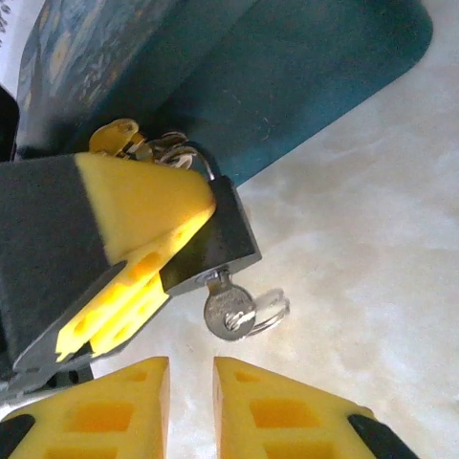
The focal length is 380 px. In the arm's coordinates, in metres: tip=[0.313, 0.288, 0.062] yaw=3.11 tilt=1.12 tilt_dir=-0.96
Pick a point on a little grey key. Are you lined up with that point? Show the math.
Little grey key: at (225, 312)
Spot straight below the gripper: (311, 373)
Error right in the picture ≈ -0.002 m
Error up in the picture ≈ 0.017 m
Picture right, in the arm's axes = (cos(yaw), sin(yaw)) = (cos(3.11), sin(3.11)) = (-1.000, 0.032)
Picture up, in the arm's axes = (-sin(yaw), cos(yaw)) = (-0.032, -1.000)
Move = error right · picture right + error up · picture up = -0.002 · (-1.000, 0.032) + 0.017 · (-0.032, -1.000) = (0.001, -0.017) m
New position = tip + move = (0.313, 0.288) + (0.001, -0.017) = (0.314, 0.271) m
Length of the move = √(0.001² + (-0.017)²) = 0.017 m
Lined up (within 0.02 m)? 0.017 < 0.02, so yes
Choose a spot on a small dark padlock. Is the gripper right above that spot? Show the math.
Small dark padlock: at (229, 239)
Spot straight below the gripper: (311, 373)
Error right in the picture ≈ 0.004 m
Error up in the picture ≈ 0.037 m
Picture right, in the arm's axes = (cos(yaw), sin(yaw)) = (cos(3.11), sin(3.11)) = (-1.000, 0.032)
Picture up, in the arm's axes = (-sin(yaw), cos(yaw)) = (-0.032, -1.000)
Move = error right · picture right + error up · picture up = 0.004 · (-1.000, 0.032) + 0.037 · (-0.032, -1.000) = (-0.005, -0.037) m
New position = tip + move = (0.313, 0.288) + (-0.005, -0.037) = (0.308, 0.251) m
Length of the move = √((-0.005)² + (-0.037)²) = 0.037 m
Lined up (within 0.02 m)? 0.037 ≥ 0.02, so no
